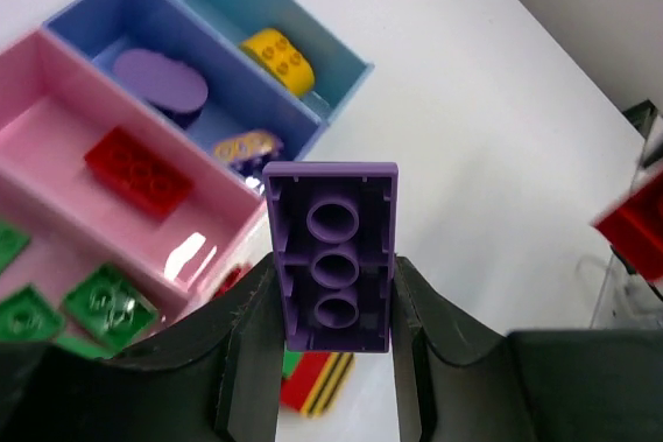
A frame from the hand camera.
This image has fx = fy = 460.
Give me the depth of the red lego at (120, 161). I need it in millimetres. 304 millimetres
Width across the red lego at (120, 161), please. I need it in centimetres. 3.5 centimetres
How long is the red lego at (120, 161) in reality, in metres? 0.064 metres
